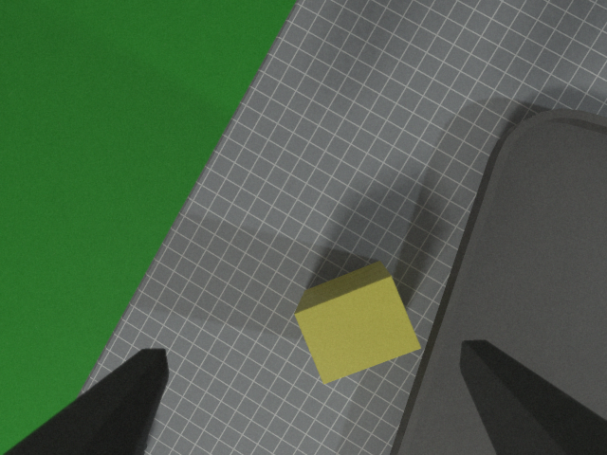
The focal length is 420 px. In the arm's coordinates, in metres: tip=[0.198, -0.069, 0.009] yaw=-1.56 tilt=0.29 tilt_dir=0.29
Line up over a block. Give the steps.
Block: pixel (355, 322)
Where the gripper would land: (322, 309)
Error right in the image ≈ 0.014 m
Error up in the image ≈ -0.006 m
Image right, in the arm's axes = (cos(yaw), sin(yaw)) = (cos(-1.56), sin(-1.56)) = (0.011, -1.000)
Image up, in the arm's axes = (-sin(yaw), cos(yaw)) = (1.000, 0.011)
Move = error right × image right + error up × image up = 0.014 × (0.011, -1.000) + (-0.006) × (1.000, 0.011) = (-0.006, -0.014) m
New position = tip + move = (0.198, -0.069) + (-0.006, -0.014) = (0.192, -0.083) m
Distance to move = √((-0.006)² + (-0.014)²) = 0.015 m
Already lined up (within 0.02 m)? 0.015 < 0.02, so yes
